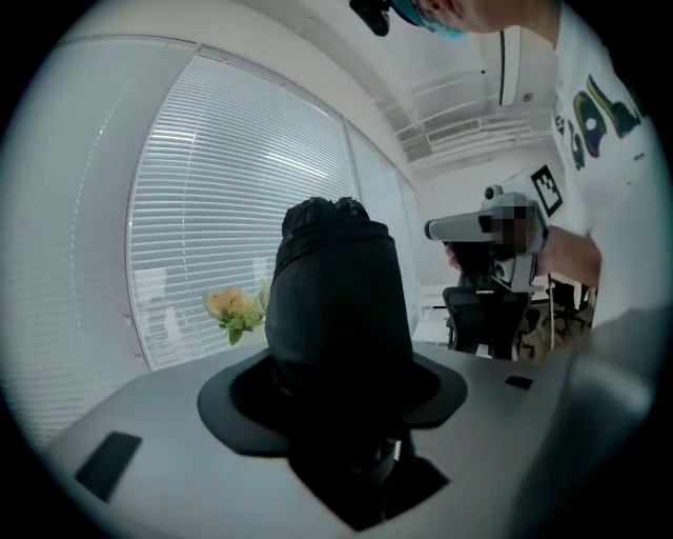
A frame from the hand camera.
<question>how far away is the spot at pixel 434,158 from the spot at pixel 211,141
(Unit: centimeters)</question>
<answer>332.3</answer>
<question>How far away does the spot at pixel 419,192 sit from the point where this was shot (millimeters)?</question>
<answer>2881</answer>
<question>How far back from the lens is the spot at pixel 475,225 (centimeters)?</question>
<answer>14.2</answer>
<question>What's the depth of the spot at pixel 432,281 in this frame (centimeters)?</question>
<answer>245.1</answer>
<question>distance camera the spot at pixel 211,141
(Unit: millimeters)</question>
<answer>377</answer>
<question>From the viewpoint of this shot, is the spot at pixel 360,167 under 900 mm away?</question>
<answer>no</answer>
